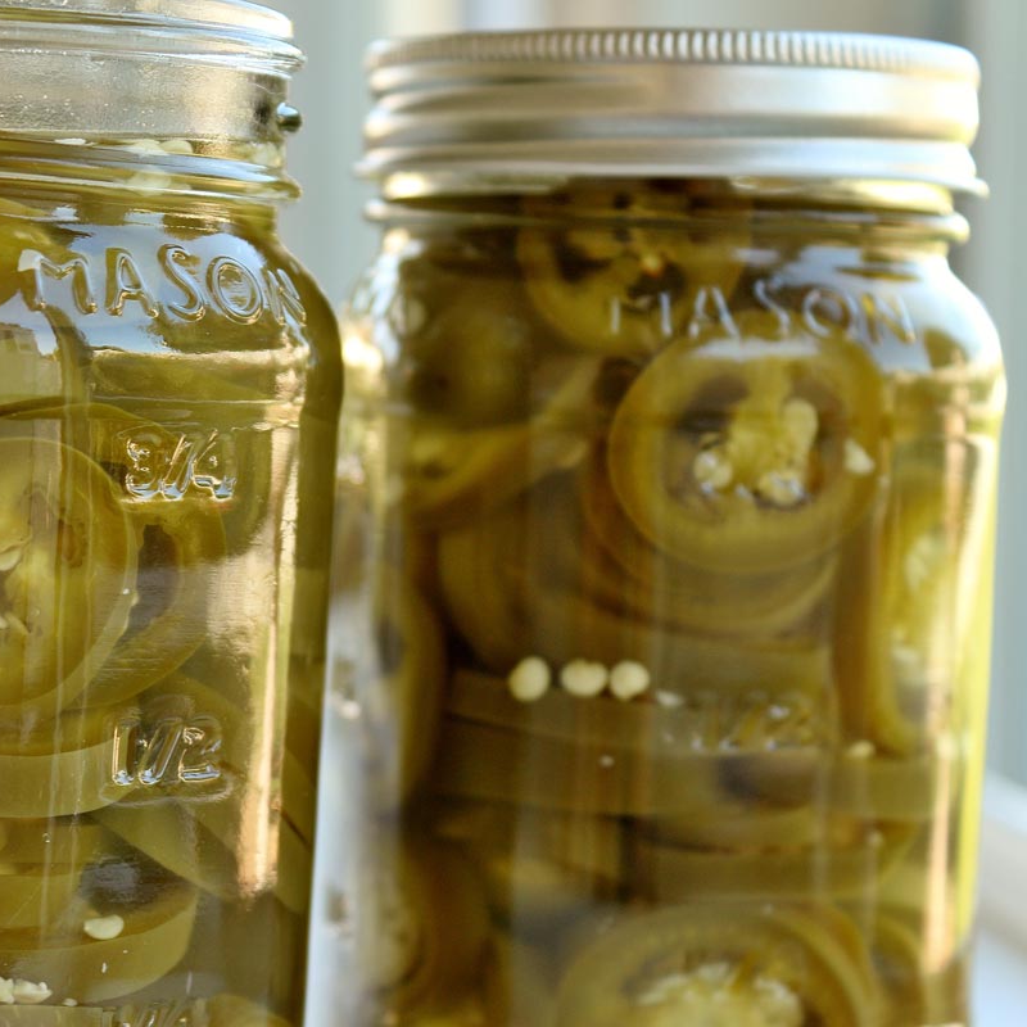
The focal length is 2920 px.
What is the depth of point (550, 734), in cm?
34.5
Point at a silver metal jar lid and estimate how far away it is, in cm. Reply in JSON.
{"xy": [666, 108], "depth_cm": 34.3}
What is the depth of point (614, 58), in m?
0.344
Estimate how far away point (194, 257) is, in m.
0.319
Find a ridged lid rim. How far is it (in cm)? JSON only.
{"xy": [683, 48], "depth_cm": 34.3}
